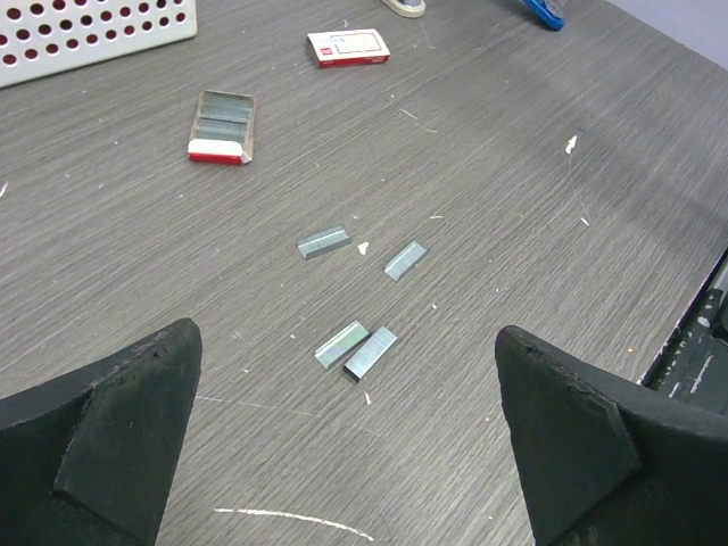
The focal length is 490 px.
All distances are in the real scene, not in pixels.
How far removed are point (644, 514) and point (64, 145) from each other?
39.5cm

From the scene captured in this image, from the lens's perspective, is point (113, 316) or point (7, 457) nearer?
point (7, 457)

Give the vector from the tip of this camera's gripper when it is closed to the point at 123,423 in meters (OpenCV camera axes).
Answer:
(-0.042, 0.011, -0.053)

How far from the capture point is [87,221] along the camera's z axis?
1.030ft

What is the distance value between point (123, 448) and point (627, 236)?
398mm

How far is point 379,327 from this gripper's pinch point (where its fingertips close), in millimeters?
162

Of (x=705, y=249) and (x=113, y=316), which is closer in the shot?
(x=113, y=316)

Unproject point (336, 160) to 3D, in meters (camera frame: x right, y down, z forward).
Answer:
(-0.022, -0.087, 0.382)

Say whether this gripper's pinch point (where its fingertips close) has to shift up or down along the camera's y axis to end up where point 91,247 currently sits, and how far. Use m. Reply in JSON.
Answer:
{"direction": "up", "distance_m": 0.035}

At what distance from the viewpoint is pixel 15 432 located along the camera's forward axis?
0.218ft

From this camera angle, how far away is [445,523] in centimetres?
25.4

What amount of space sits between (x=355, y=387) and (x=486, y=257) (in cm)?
14.0

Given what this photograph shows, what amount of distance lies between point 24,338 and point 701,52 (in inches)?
28.93

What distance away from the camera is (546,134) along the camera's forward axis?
1.461 ft

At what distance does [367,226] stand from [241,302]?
106 millimetres

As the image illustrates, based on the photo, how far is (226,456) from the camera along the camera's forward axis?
253 mm

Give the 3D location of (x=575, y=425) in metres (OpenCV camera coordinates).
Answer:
(0.041, 0.030, 0.095)

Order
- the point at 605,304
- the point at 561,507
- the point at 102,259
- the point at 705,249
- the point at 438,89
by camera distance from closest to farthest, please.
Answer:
the point at 561,507 < the point at 102,259 < the point at 605,304 < the point at 705,249 < the point at 438,89

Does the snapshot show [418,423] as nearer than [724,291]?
Yes

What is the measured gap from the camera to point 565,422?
10.0 cm

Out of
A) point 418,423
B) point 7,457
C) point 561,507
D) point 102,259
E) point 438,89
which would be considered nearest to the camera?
point 7,457

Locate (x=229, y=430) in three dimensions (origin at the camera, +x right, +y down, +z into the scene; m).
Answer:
(-0.072, 0.084, 0.260)

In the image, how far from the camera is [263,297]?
307 mm

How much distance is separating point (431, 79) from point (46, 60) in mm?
320

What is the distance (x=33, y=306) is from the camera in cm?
27.7

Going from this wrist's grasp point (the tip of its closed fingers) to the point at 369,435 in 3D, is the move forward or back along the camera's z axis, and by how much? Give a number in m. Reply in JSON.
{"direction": "forward", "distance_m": 0.123}

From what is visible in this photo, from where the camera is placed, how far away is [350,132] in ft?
1.319
